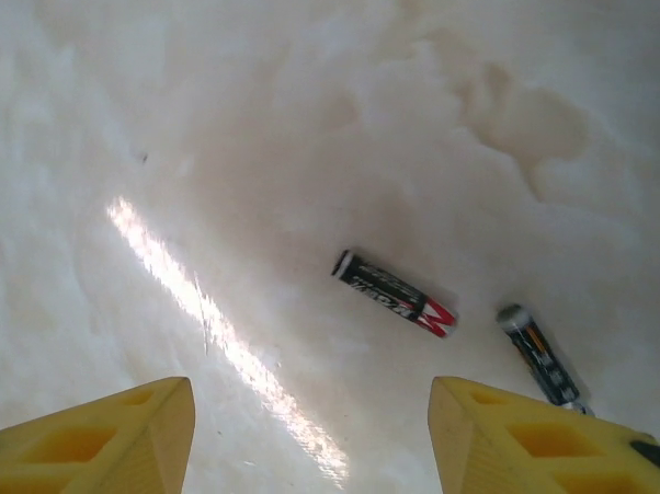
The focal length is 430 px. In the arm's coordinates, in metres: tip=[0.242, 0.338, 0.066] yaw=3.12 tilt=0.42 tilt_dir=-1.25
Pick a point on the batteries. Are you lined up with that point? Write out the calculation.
Batteries: at (394, 293)
Going straight down, the gripper lands at: (334, 329)
Offset right in the picture ≈ 0.020 m
Offset up in the picture ≈ 0.014 m
Picture right, in the arm's axes = (cos(yaw), sin(yaw)) = (cos(3.12), sin(3.12)) = (-1.000, 0.022)
Picture up, in the arm's axes = (-sin(yaw), cos(yaw)) = (-0.022, -1.000)
Move = offset right × picture right + offset up × picture up = 0.020 × (-1.000, 0.022) + 0.014 × (-0.022, -1.000) = (-0.020, -0.014) m
Target = tip + move = (0.242, 0.338) + (-0.020, -0.014) = (0.222, 0.324) m
Distance to move = √((-0.020)² + (-0.014)²) = 0.024 m
Lined up (within 0.02 m)? 0.024 ≥ 0.02, so no
